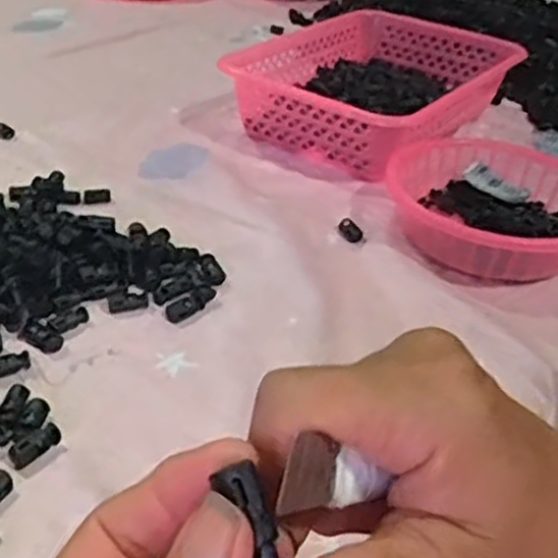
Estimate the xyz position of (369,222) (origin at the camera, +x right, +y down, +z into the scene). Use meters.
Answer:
(0.072, -0.046, 0.615)

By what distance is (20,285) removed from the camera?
492 mm

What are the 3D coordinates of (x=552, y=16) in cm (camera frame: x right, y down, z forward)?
(37.5, -36.1, 104.1)

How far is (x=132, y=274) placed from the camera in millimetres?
531

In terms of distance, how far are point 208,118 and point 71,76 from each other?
0.173 m

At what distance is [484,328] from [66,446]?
0.913 feet

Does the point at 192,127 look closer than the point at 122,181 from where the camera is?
No

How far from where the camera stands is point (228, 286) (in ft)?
1.764

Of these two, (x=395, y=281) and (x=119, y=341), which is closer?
(x=119, y=341)

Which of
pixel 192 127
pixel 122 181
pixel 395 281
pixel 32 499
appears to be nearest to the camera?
pixel 32 499

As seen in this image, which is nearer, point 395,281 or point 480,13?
point 395,281

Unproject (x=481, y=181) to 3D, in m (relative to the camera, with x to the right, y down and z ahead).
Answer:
(0.175, -0.085, 0.665)

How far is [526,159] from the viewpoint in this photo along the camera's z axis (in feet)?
2.156

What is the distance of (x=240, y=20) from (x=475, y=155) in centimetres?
49.2

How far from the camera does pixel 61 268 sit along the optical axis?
513 mm

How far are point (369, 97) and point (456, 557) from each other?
2.021ft

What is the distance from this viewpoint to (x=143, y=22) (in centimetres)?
95.6

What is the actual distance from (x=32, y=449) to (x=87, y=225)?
0.185 meters

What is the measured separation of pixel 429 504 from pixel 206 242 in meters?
0.394

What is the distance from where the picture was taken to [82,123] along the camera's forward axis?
72.8 centimetres

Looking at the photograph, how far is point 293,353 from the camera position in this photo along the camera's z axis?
0.496m

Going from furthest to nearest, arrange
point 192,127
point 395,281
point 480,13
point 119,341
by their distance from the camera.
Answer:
point 480,13 > point 192,127 > point 395,281 > point 119,341

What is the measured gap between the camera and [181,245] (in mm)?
573
